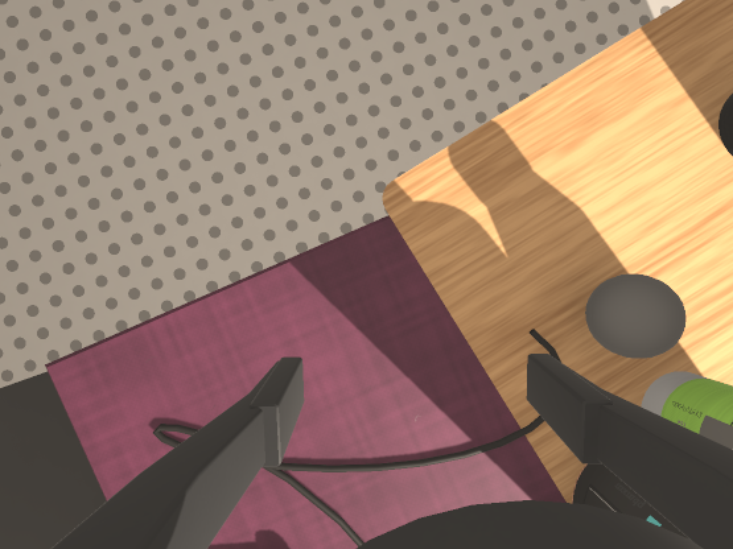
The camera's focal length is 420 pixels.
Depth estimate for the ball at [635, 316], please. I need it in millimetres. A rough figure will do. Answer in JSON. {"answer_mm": 195}
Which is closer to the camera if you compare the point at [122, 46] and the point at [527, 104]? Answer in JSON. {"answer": "point at [527, 104]"}
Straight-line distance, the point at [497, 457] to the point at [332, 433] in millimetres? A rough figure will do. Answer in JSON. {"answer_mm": 93}
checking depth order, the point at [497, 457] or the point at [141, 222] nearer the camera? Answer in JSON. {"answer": "point at [497, 457]"}
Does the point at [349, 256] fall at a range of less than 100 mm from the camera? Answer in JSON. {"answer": false}
